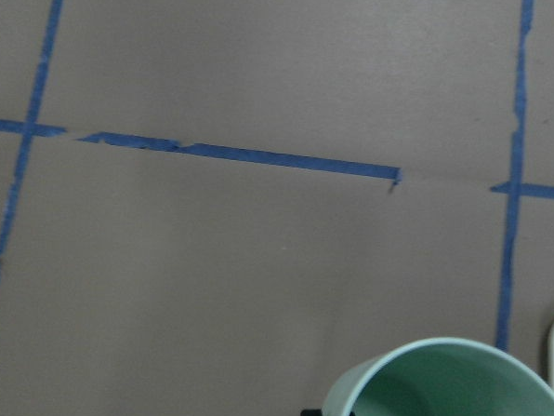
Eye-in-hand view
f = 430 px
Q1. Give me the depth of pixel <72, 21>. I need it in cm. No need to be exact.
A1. Pixel <72, 21> sits about 37 cm away.

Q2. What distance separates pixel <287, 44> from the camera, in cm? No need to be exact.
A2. I'd estimate 36 cm.

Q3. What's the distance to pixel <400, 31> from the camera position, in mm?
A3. Depth: 357 mm.

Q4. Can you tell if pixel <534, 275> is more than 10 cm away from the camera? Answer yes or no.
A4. yes

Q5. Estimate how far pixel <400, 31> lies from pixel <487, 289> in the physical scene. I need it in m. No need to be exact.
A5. Approximately 0.22 m.

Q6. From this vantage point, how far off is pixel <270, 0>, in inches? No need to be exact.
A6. Its depth is about 14 in.

